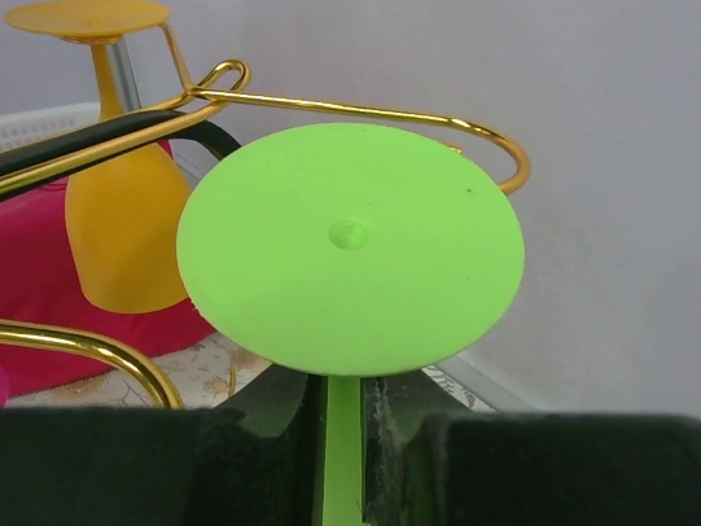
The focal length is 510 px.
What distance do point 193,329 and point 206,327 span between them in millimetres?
12

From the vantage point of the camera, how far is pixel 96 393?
41.7cm

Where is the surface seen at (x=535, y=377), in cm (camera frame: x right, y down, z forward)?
(15.2, 9.4, 41.7)

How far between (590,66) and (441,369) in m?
0.273

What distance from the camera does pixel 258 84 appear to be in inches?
20.16

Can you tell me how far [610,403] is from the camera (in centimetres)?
37.4

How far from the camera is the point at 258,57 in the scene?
0.493 meters

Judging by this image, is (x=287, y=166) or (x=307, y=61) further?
(x=307, y=61)

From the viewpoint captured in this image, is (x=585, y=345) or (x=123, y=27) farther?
(x=585, y=345)

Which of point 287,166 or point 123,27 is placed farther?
point 123,27

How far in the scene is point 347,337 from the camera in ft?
0.303

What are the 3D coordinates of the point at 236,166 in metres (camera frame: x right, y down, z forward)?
(-0.027, -0.023, 0.121)

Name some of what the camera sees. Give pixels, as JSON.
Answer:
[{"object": "stem", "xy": [341, 460]}]

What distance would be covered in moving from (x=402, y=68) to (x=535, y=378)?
270mm

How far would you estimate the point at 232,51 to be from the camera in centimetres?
51.9

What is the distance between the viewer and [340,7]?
1.281ft

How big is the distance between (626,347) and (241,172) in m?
0.319

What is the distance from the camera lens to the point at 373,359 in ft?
0.293
